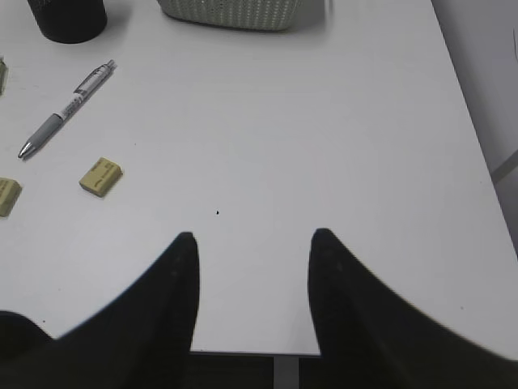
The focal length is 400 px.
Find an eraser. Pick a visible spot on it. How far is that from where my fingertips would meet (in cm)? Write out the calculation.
Where the fingertips would meet: at (256, 262), depth ~ 12.1 cm
Eraser: at (100, 175), depth ~ 35.3 cm
Ahead = object depth - fingertip depth = 35.3 - 12.1 = 23.2 cm
Right of the fingertips ~ -14.0 cm
Down from the fingertips ~ -2.9 cm
Straight-line distance = sqrt(ahead**2 + right**2 + down**2) = sqrt(23.2**2 + (-14.0)**2 + (-2.9)**2) = 27.3 cm
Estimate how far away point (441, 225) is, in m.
0.372
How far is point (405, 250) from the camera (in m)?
0.355
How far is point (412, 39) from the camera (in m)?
0.507
